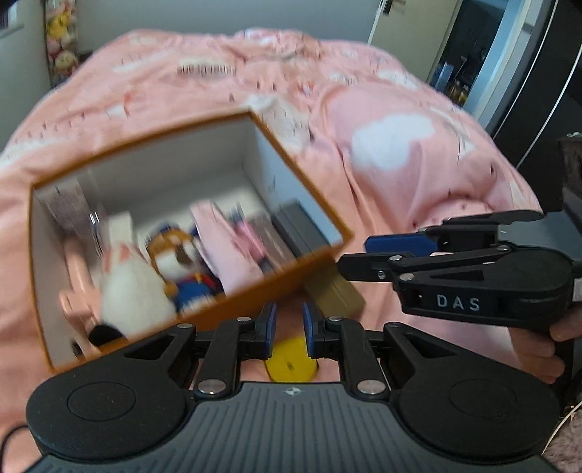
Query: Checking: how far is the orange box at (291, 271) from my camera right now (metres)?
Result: 0.228 m.
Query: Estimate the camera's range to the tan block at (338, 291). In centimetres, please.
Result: 27.3 cm.
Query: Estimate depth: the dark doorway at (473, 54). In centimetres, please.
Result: 272.5 cm.
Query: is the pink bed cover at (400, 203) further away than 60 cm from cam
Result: No.
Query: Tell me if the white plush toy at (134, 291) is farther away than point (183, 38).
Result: No.
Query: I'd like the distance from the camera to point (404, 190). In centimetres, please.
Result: 36.0 cm.
